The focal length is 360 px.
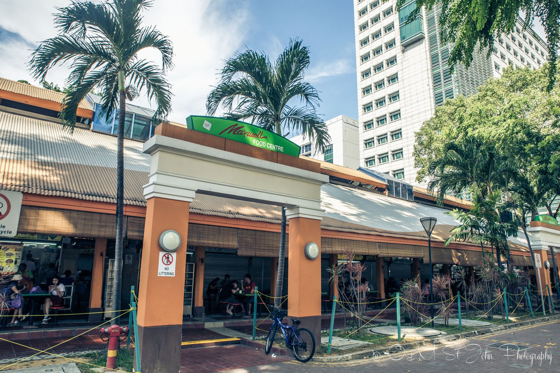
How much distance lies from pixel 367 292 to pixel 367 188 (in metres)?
10.4

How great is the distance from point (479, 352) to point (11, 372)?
9.75m

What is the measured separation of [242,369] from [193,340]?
256 centimetres

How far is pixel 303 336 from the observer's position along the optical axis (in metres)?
8.05

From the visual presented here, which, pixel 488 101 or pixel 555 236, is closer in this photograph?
pixel 555 236

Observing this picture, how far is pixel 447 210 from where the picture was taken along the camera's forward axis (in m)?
26.5

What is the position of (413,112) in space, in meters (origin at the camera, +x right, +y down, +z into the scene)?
(18.44, -10.20, 50.31)

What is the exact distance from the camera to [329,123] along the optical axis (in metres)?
58.1

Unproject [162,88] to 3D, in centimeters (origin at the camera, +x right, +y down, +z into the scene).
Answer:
(-281, -233, 867)

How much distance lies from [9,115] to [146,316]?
11853 millimetres

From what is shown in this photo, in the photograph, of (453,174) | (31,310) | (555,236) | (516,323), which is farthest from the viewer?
(555,236)

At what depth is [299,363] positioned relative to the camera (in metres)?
7.54

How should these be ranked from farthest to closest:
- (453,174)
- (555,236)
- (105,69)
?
(555,236), (453,174), (105,69)

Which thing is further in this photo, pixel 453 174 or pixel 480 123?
pixel 480 123

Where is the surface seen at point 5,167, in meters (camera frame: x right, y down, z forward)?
(-6.92, -0.47, 9.16)

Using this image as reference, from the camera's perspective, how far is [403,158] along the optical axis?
49906 millimetres

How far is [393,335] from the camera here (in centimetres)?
1022

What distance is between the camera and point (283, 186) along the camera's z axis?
8664mm

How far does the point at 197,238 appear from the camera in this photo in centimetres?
1060

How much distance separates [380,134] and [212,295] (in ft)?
148

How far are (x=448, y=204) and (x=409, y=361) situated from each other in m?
23.0

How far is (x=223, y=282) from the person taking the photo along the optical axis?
14.6 m

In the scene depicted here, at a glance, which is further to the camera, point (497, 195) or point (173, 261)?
point (497, 195)
